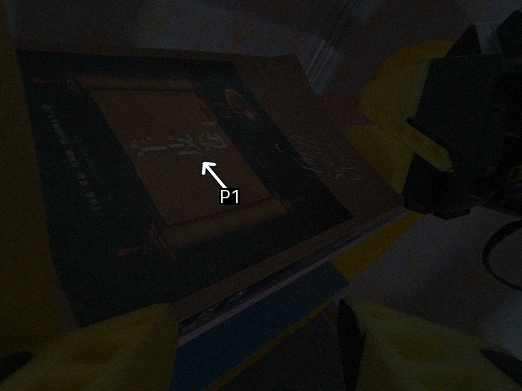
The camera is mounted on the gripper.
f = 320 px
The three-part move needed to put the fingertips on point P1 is 0.027 metres left, 0.020 metres up and 0.075 metres forward.
